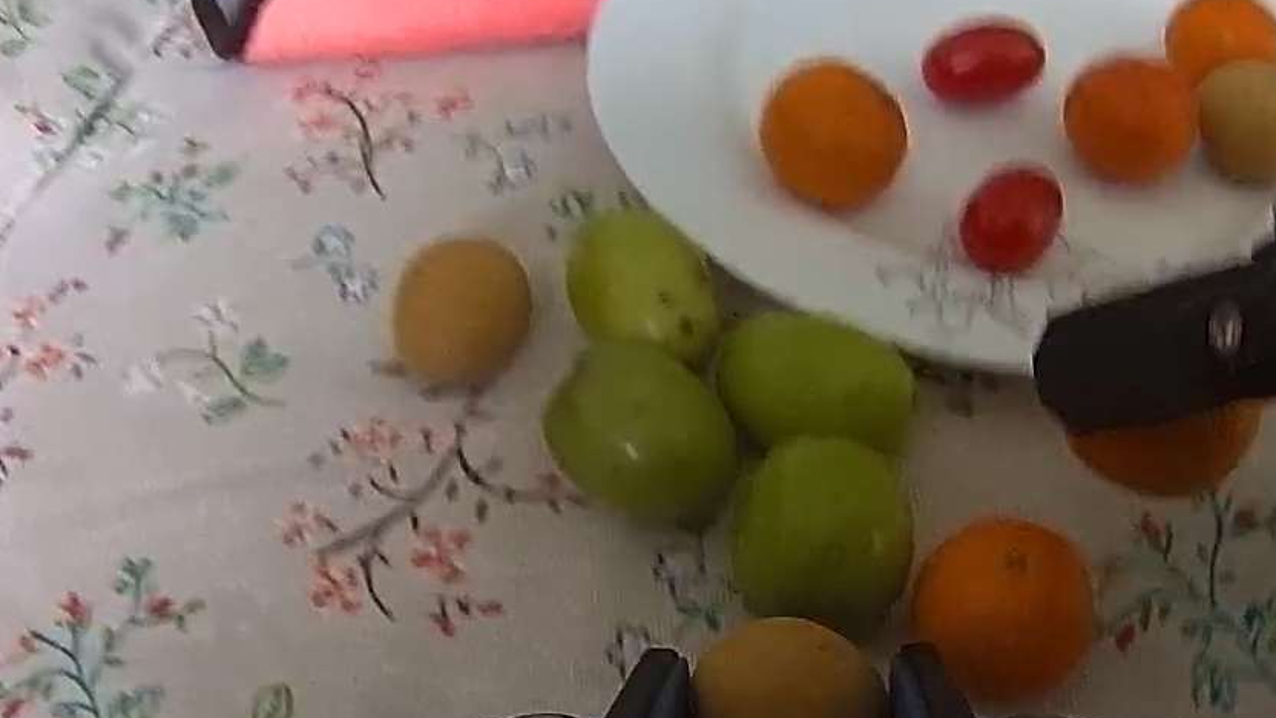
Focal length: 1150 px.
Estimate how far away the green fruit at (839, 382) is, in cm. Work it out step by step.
True size ≈ 3.5 cm
Opposite edges: (716, 374), (914, 387)
Size in the image = sqrt((914 - 716)^2 + (387 - 374)^2) = 198 px
Depth = focal length * true size / size in the image = 1150 * 3.5 / 198 = 20.3 cm
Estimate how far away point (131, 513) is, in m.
0.198
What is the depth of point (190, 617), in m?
0.186
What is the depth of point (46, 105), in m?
0.267
